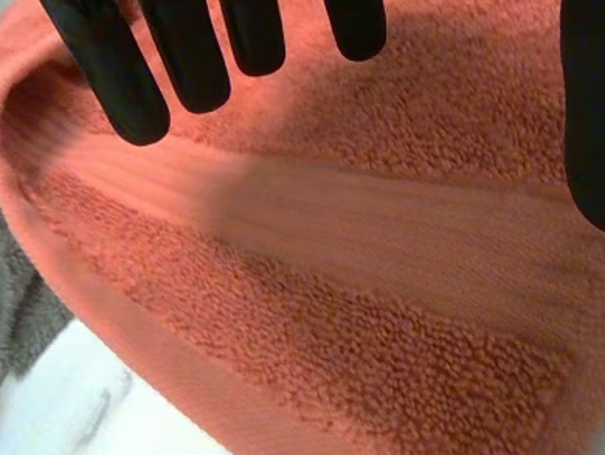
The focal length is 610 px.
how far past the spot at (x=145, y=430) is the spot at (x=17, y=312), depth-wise 1.7 inches
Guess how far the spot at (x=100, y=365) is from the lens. 7.6 inches
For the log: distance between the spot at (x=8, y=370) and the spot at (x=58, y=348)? 1.0 inches
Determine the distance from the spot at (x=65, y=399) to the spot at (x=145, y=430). 1.5 inches
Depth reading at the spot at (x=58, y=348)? 8.4 inches
